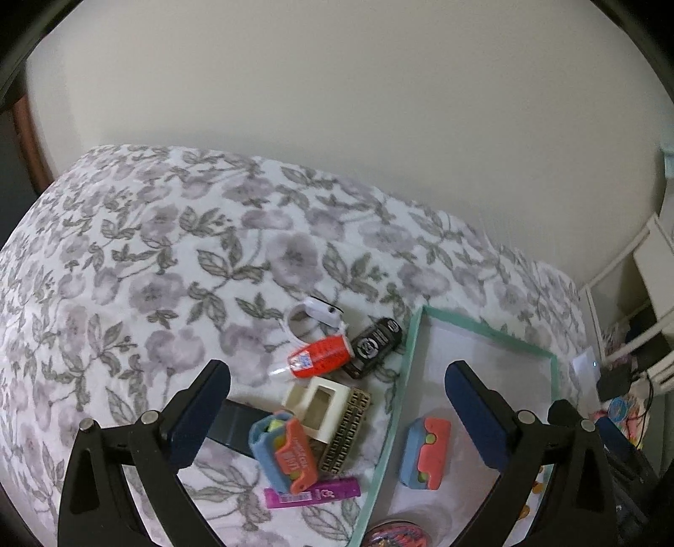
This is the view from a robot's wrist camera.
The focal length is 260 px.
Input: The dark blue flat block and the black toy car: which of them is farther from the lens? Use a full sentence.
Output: Of the dark blue flat block and the black toy car, the one sitting further away is the black toy car.
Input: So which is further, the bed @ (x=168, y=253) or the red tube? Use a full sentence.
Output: Between the red tube and the bed, the one that lies farther from the camera is the bed.
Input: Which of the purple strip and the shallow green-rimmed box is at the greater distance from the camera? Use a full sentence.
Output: In this photo, of the purple strip and the shallow green-rimmed box, the more distant one is the shallow green-rimmed box.
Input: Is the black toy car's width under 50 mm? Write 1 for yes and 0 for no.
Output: 1
